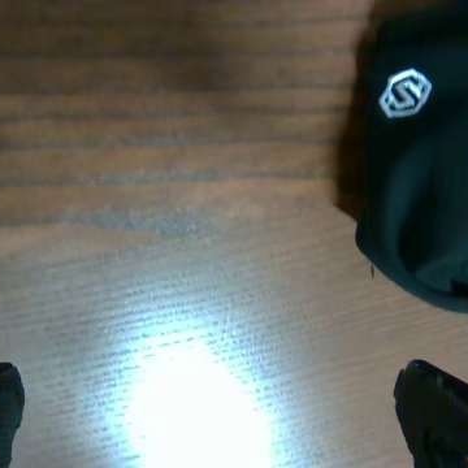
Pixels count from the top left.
To move the white logo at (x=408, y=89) closer to the middle of the picture, which way would it have to go, left or right?
=> left
If a marble started at the white logo and rolled straight toward the right edge of the photo, would it cross the photo's centre line?
=> no
